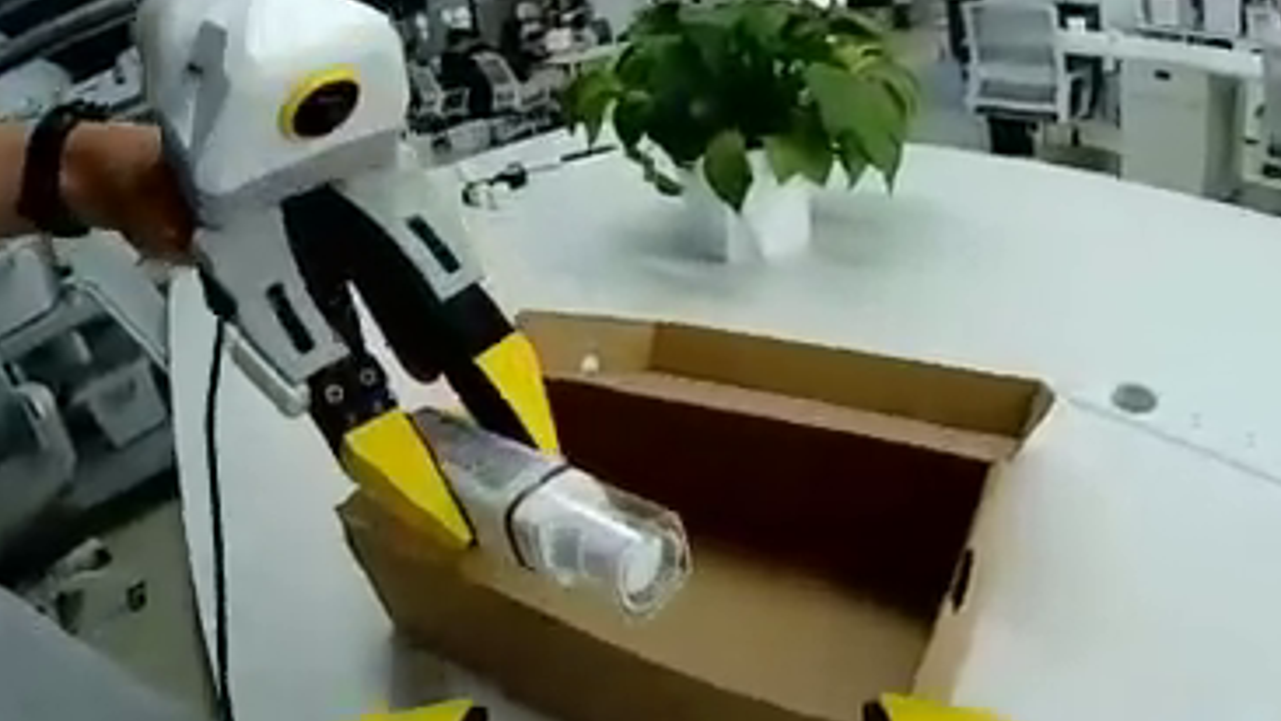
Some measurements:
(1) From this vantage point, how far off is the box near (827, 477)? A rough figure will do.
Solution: Measured from the camera, the box near (827, 477) is 37 cm away.
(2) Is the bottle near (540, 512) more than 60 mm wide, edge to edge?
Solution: No
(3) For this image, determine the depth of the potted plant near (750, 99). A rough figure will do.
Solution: Along the camera's viewing axis, the potted plant near (750, 99) is 66 cm out.
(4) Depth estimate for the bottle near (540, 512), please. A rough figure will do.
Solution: From where the picture was taken, the bottle near (540, 512) is about 20 cm away.
